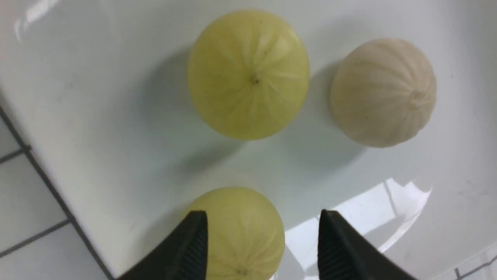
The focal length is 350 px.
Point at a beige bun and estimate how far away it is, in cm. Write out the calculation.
Position in the image: (382, 91)
Endpoints: (383, 38), (383, 147)
Size in the image = 147 - 38 = 109 px
Actual size: about 5.1 cm
Depth = focal length * actual size / size in the image = 350 * 5.1 / 109 = 16.4 cm
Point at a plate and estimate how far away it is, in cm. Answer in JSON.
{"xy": [97, 97], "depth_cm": 16.1}
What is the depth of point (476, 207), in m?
0.221
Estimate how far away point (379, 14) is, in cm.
18.7
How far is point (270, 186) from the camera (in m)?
0.190
